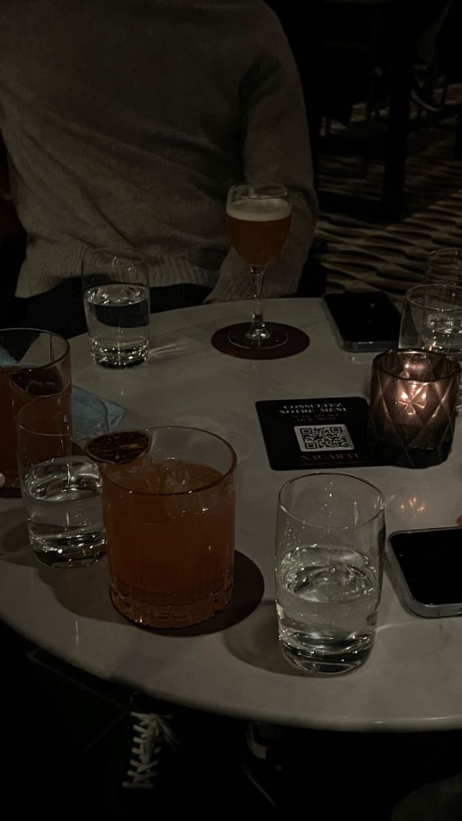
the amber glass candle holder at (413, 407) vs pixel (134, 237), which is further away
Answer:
pixel (134, 237)
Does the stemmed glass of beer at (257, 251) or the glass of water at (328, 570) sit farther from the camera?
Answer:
the stemmed glass of beer
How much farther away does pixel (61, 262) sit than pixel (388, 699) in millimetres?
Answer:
742 millimetres
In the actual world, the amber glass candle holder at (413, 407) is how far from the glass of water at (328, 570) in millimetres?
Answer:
192 millimetres
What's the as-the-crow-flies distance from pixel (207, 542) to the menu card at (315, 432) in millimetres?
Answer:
231 millimetres
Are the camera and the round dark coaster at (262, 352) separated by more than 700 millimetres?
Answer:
yes
